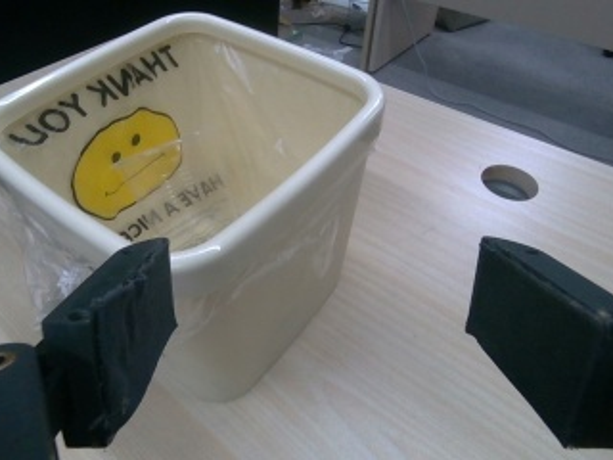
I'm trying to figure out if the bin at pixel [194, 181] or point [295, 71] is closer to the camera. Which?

It's point [295, 71].

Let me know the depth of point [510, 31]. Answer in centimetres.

217.4 centimetres.

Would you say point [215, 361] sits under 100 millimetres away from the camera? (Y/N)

N

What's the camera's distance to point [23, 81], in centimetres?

Roughly 49.4 centimetres.

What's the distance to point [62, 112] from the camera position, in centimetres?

Estimated at 22.2 centimetres.

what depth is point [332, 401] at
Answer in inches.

Maybe 9.9 inches.

